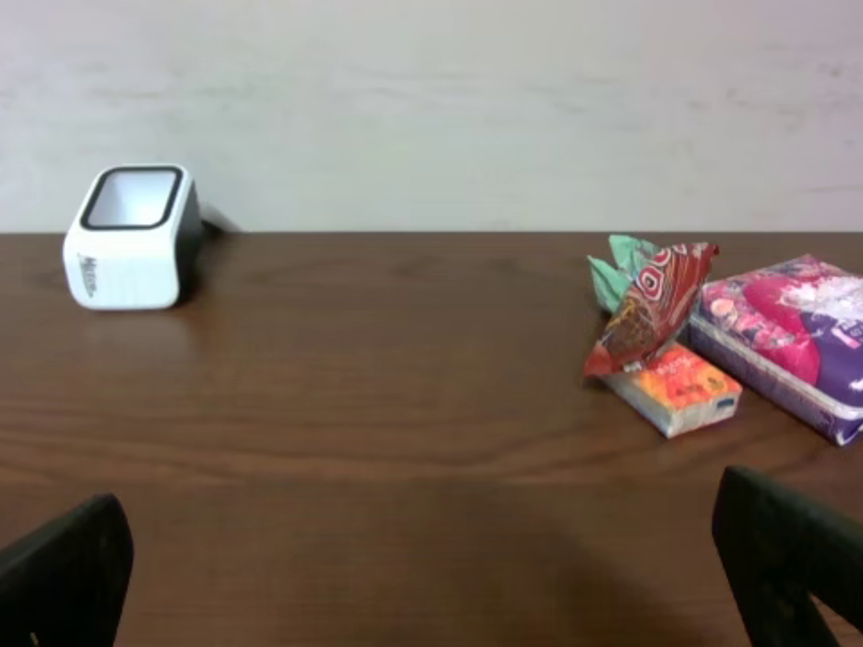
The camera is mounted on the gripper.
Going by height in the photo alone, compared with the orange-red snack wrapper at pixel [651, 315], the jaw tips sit lower.
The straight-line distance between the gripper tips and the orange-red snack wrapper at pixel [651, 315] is 32.3 cm.
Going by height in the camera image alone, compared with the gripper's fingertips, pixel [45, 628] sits lower.
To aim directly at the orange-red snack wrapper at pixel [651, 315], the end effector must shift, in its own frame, down.
